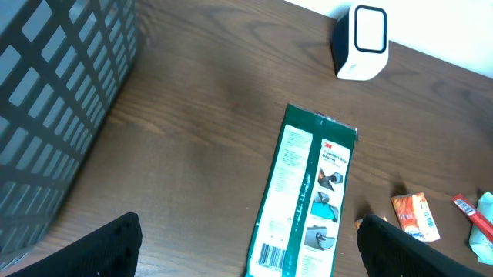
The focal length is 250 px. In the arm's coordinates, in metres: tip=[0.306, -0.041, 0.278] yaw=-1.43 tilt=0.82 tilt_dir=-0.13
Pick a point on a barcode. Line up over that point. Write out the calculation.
Barcode: at (269, 255)
Going straight down, the gripper lands at: (192, 224)
Gap right in the picture: about 0.113 m
Gap up in the picture: about -0.043 m
Picture right, in the arm's axes = (cos(yaw), sin(yaw)) = (cos(-1.43), sin(-1.43)) = (0.140, -0.990)
Picture up, in the arm's axes = (-sin(yaw), cos(yaw)) = (0.990, 0.140)
Move = gap right * picture right + gap up * picture up = 0.113 * (0.140, -0.990) + (-0.043) * (0.990, 0.140) = (-0.027, -0.118) m
New position = tip + move = (0.306, -0.041) + (-0.027, -0.118) = (0.279, -0.159) m
Distance to move = sqrt((-0.027)^2 + (-0.118)^2) = 0.121 m
Lined up before moving (within 0.02 m)? 0.121 >= 0.02, so no
